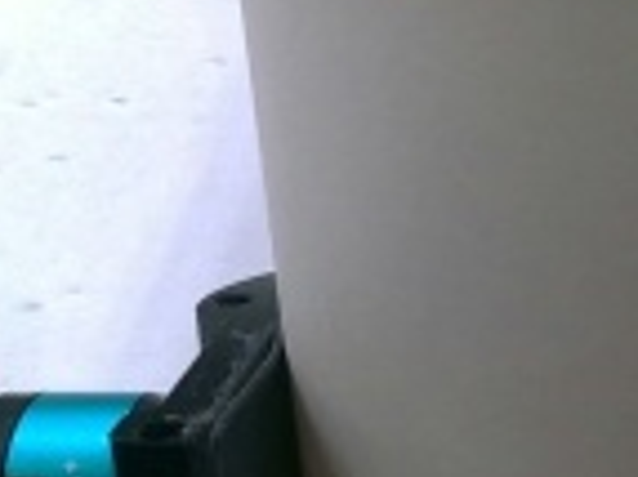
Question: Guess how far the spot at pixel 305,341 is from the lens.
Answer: 8.3 centimeters

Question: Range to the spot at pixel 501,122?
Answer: 6.0 centimeters

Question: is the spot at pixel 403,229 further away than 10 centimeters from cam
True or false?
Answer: false

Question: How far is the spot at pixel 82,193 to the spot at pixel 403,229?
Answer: 23.0 centimeters

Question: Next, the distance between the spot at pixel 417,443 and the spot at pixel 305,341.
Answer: 1.4 centimeters

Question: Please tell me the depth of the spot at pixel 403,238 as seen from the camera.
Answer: 6.8 centimeters

